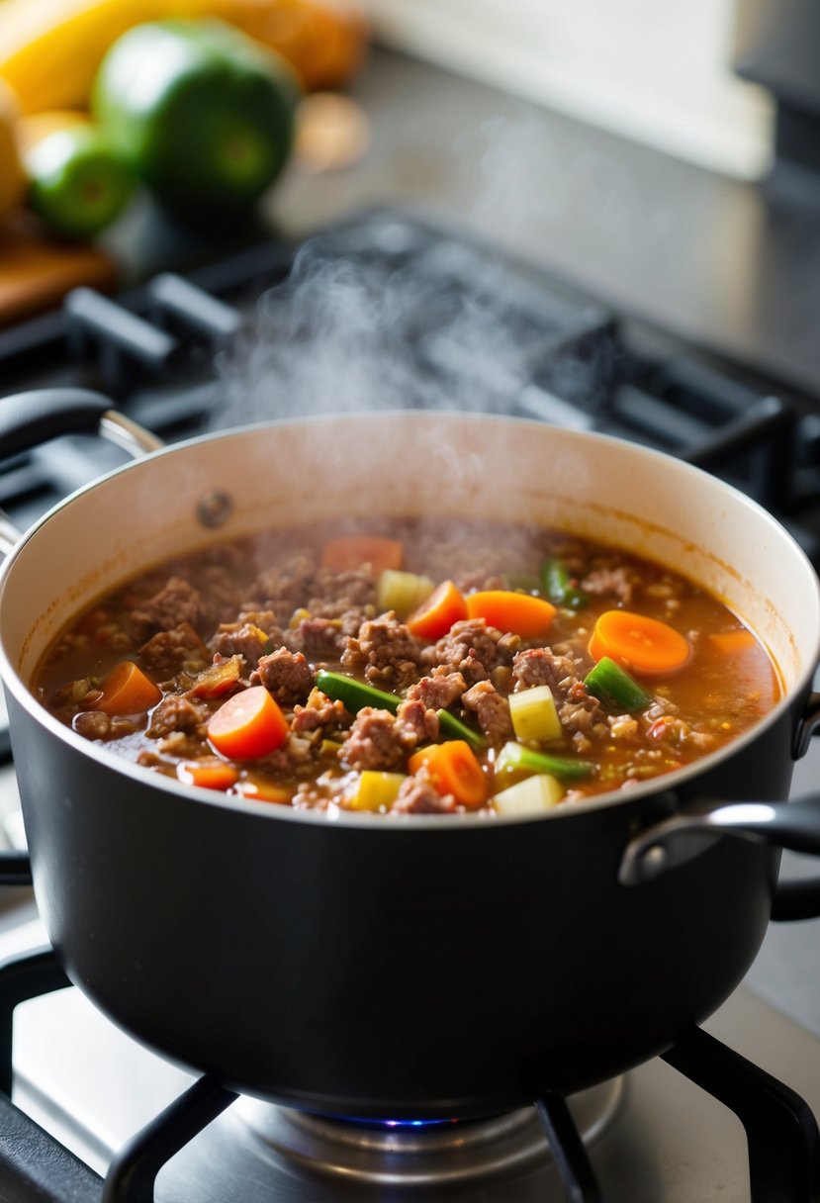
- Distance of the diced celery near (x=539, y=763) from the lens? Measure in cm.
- Its depth is about 61.8 cm.
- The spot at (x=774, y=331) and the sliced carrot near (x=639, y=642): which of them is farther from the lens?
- The spot at (x=774, y=331).
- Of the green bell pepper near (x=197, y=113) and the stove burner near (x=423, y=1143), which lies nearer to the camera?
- The stove burner sits closer.
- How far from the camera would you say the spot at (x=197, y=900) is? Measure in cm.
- I'd say 53.3 cm.
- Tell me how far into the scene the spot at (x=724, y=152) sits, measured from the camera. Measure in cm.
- Depth: 113.9 cm.
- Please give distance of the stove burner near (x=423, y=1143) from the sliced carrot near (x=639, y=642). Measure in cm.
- About 17.2 cm.
